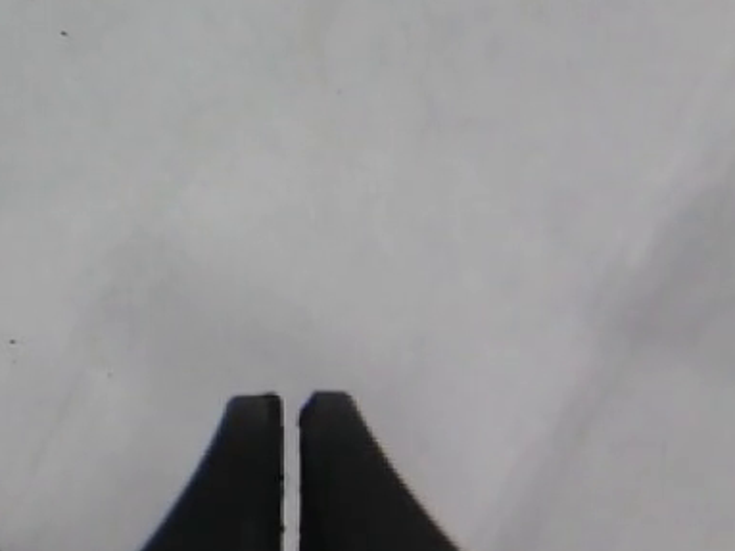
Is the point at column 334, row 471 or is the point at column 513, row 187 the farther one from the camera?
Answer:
point at column 513, row 187
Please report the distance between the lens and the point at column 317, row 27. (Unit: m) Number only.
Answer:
0.307
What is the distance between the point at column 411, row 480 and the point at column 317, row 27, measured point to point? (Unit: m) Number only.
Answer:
0.148
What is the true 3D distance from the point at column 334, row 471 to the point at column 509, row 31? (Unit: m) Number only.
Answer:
0.232
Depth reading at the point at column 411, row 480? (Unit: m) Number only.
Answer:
0.305
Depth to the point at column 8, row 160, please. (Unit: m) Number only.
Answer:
0.316
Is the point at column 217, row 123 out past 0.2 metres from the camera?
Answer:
Yes
